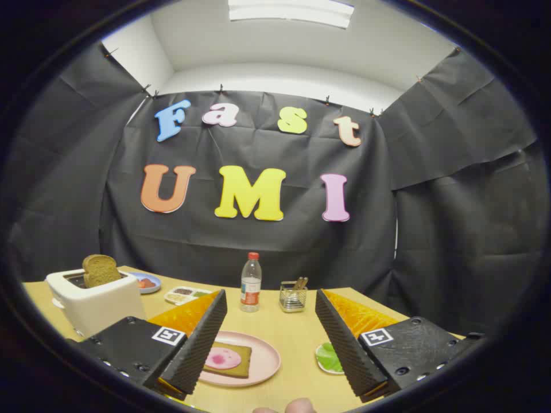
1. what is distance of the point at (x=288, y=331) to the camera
37.3 centimeters
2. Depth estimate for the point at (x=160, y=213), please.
84.4 centimeters
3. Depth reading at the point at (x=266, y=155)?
101.2 centimeters
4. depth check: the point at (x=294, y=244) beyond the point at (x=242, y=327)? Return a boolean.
true
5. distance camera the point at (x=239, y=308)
50.9 centimeters
